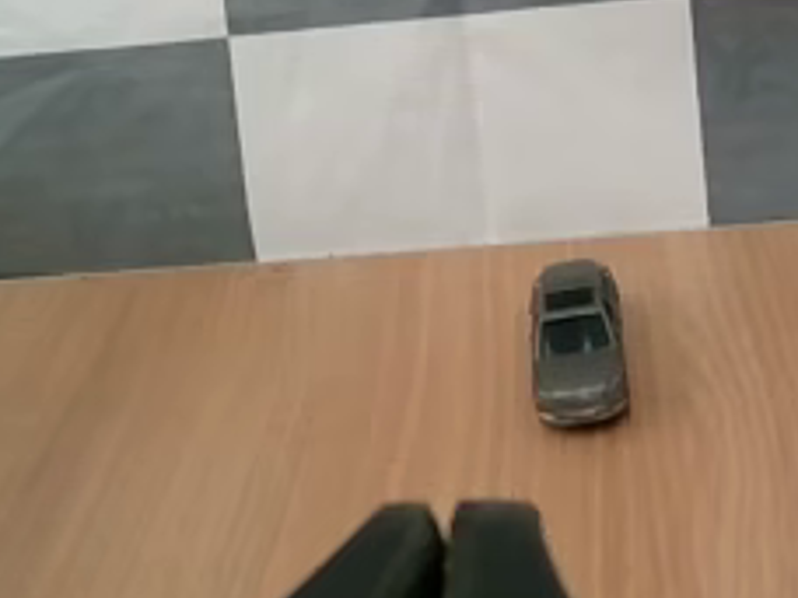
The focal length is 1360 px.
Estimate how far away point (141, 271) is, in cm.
46.8
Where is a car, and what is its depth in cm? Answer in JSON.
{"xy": [575, 295], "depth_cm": 39.0}
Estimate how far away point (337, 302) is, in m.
0.441
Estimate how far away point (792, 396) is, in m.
0.377
